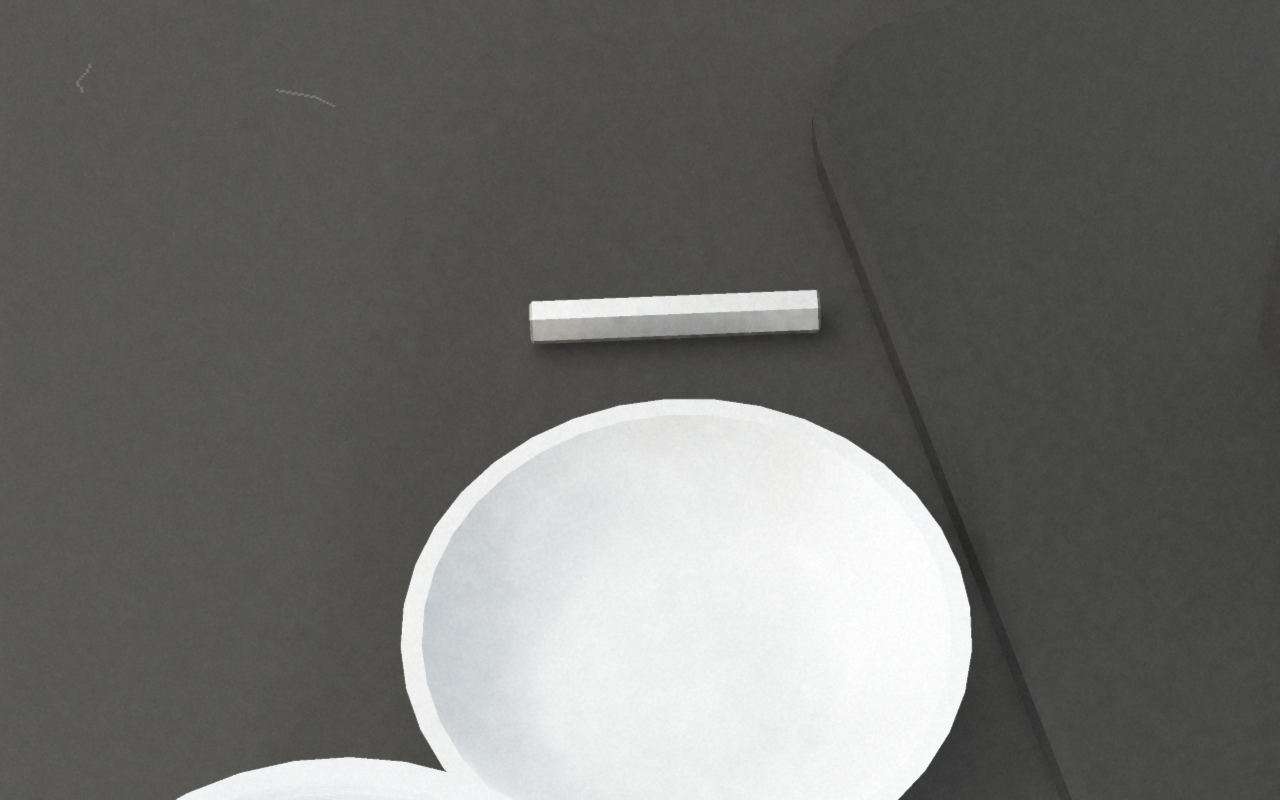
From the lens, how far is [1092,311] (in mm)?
526

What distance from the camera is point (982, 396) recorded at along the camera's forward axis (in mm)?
517

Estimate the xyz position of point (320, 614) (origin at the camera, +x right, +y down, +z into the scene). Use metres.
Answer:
(-0.049, 0.033, 0.508)

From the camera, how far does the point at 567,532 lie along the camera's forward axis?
1.659 feet

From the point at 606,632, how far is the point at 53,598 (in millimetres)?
85

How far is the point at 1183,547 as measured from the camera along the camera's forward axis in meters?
0.499

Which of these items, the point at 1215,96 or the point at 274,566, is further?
the point at 1215,96

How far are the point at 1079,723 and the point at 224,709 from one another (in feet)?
0.414

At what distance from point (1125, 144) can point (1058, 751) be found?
0.115 m

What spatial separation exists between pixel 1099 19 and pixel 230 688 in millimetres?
186

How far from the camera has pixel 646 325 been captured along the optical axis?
0.533m

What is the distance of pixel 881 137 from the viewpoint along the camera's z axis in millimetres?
549

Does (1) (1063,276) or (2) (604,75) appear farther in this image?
(2) (604,75)

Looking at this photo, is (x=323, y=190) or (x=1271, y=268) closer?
(x=1271, y=268)

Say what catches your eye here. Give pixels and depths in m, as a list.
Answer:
- bowl (687, 615): 0.501 m

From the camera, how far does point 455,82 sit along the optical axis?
22.52 inches

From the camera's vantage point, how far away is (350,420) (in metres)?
0.530

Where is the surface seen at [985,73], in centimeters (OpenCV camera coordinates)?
(5.8, -5.4, 55.7)
